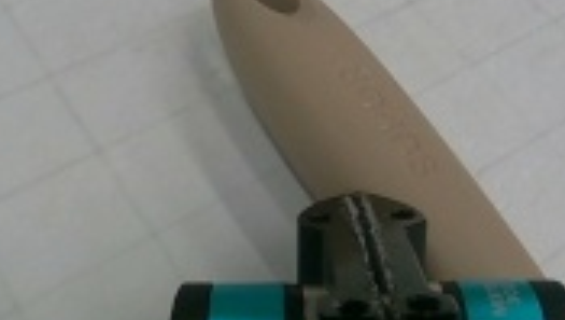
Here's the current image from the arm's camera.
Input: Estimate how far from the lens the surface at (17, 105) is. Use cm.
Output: About 12.7 cm.
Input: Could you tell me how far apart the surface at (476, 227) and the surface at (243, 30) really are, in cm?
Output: About 4.8 cm.
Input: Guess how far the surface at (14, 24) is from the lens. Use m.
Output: About 0.137 m.
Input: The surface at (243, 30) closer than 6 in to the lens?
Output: Yes.
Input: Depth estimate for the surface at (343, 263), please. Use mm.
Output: About 78 mm.
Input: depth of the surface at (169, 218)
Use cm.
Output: About 11.6 cm.
